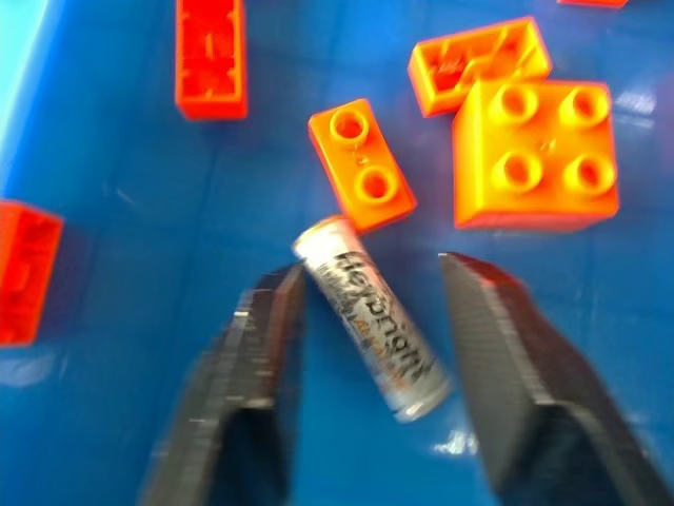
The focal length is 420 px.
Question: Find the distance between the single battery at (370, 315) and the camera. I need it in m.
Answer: 0.092 m

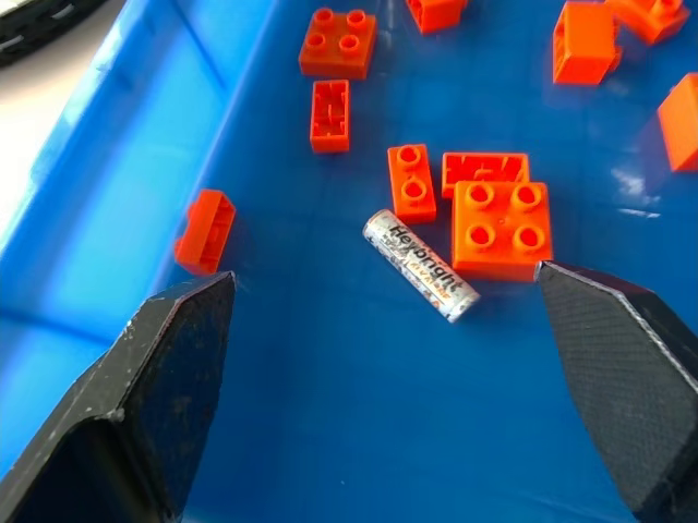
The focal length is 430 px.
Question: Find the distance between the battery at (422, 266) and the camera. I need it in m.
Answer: 0.146 m

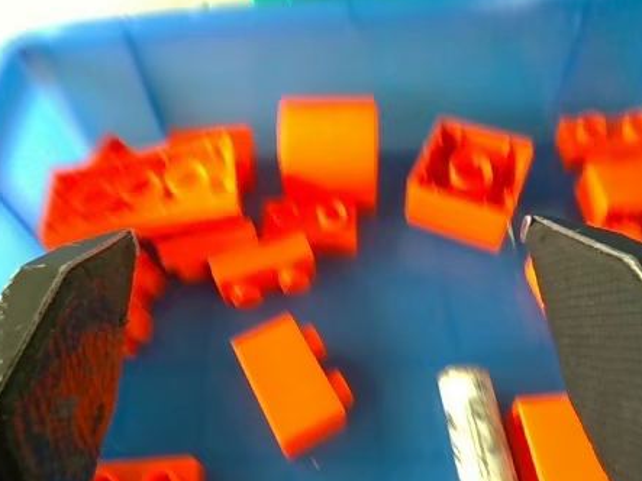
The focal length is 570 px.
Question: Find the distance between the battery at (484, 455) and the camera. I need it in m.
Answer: 0.147 m

